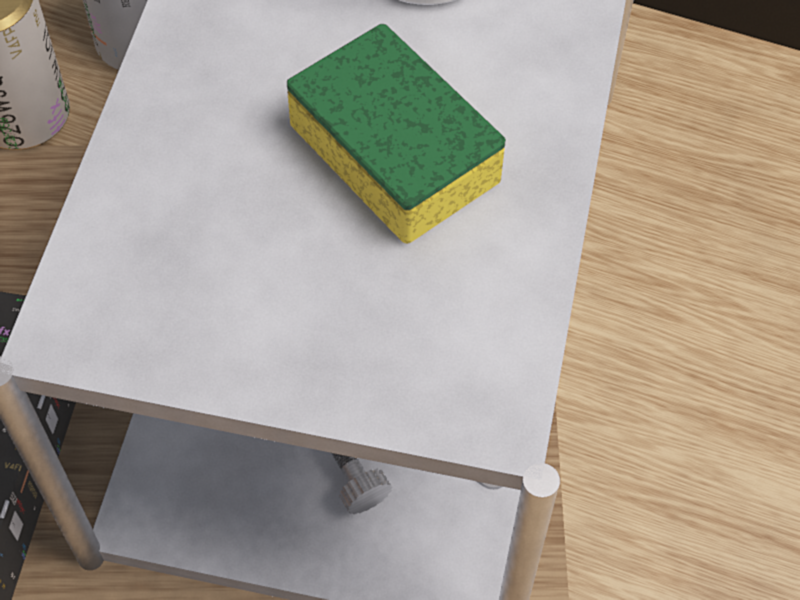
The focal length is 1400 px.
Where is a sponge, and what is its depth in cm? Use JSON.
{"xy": [395, 132], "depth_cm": 63.8}
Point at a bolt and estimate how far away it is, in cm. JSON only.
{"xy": [361, 485], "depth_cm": 78.5}
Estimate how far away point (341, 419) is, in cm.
60.1
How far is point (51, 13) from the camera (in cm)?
102.1
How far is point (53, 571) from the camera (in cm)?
80.3
